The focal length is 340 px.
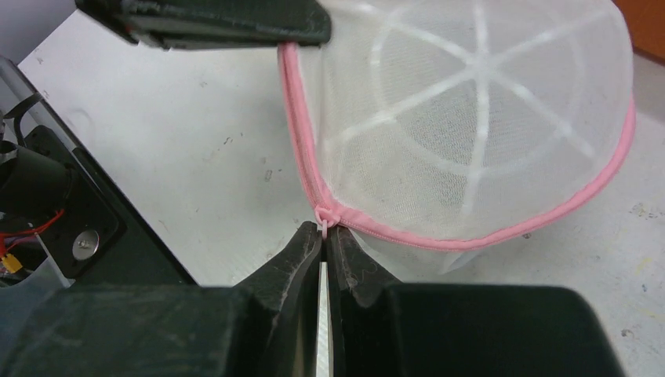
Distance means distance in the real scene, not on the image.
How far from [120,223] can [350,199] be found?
28.0 centimetres

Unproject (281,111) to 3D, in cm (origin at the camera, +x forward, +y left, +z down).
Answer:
(32.8, 4.7, -7.3)

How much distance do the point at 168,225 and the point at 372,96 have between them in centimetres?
25.2

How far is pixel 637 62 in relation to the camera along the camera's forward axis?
0.262 m

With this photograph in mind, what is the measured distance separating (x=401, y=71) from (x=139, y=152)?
0.316 m

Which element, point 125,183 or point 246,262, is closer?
point 246,262

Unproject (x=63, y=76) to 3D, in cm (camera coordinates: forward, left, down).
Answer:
(43.4, 34.4, -14.4)

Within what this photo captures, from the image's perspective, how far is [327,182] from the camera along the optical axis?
13.5 centimetres

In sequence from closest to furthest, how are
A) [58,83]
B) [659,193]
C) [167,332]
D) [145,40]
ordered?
[167,332], [145,40], [659,193], [58,83]

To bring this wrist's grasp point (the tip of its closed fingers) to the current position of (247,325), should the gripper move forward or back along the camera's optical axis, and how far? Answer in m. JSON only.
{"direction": "back", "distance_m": 0.110}

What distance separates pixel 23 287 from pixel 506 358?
445 mm

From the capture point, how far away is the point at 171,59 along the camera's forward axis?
394 mm

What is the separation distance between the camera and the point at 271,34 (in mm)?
146

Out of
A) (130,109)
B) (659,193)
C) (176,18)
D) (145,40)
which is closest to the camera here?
(176,18)

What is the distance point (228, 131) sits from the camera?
0.336 meters

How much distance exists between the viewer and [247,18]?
14.0 centimetres

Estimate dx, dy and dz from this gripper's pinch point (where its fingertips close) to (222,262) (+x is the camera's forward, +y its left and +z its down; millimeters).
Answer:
(139, 88, 45)

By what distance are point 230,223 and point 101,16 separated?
0.639 feet

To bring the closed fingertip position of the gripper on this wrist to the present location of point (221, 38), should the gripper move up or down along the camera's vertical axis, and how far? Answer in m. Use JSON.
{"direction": "up", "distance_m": 0.086}

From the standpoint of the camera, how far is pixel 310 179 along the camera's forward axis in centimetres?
13.4

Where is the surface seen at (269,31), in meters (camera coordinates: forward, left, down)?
(0.144, 0.026, -0.066)

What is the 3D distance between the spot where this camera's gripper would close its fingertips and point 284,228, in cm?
14.1

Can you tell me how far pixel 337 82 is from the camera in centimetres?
14.3

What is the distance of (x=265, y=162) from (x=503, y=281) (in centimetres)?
21.4

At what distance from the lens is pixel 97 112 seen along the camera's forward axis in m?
0.394

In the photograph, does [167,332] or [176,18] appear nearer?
[167,332]

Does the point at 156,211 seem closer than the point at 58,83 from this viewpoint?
Yes
